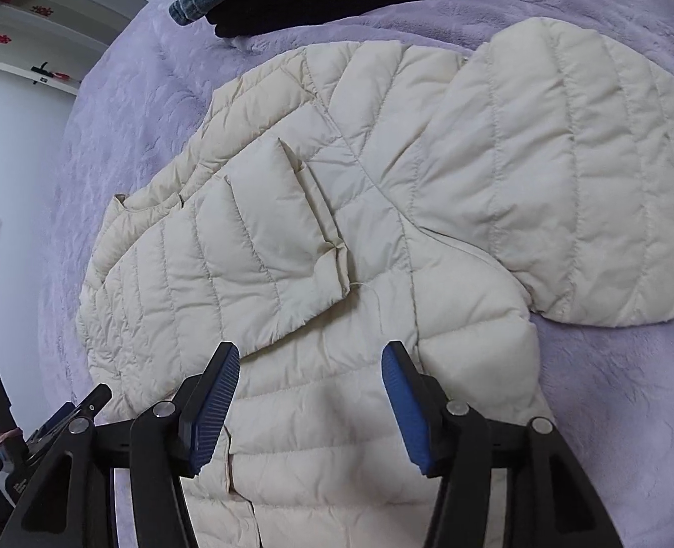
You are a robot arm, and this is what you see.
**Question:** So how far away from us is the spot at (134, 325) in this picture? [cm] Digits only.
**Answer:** 24.6

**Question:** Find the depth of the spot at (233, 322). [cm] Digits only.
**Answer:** 18.5

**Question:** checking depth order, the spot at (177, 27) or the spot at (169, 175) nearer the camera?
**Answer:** spot at (169, 175)

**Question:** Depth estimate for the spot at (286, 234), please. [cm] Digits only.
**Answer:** 16.7

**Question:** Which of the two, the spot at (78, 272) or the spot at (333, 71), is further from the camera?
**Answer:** spot at (78, 272)

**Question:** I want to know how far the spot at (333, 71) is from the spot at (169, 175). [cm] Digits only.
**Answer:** 18.2

